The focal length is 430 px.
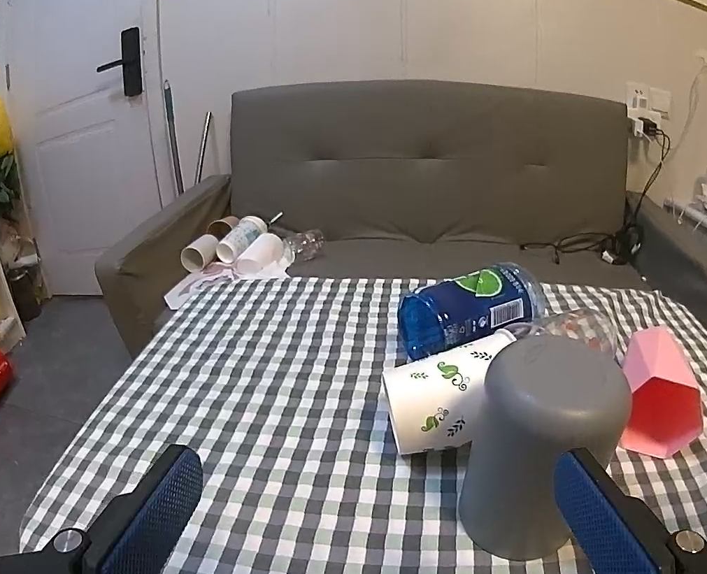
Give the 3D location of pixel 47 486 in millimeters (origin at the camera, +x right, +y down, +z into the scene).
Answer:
(-216, 130, 219)

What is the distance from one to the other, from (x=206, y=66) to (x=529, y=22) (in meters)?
0.999

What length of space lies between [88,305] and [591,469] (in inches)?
79.36

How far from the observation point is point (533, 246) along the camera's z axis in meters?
1.110

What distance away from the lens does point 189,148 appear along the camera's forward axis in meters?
1.344

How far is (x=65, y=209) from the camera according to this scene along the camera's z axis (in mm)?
1523

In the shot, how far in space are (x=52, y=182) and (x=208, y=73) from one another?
88.1 cm

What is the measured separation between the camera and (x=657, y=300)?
0.415 m

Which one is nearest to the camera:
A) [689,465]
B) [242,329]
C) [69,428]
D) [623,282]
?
[689,465]

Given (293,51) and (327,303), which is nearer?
(327,303)

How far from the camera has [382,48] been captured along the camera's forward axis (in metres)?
1.127

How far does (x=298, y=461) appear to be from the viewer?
0.253 metres

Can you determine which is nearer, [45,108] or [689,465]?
[689,465]

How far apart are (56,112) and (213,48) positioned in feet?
2.516

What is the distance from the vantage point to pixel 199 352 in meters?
0.368

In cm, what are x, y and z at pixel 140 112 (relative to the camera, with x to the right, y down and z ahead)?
(-75.6, -63.0, 130.8)

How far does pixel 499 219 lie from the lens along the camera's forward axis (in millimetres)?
1132
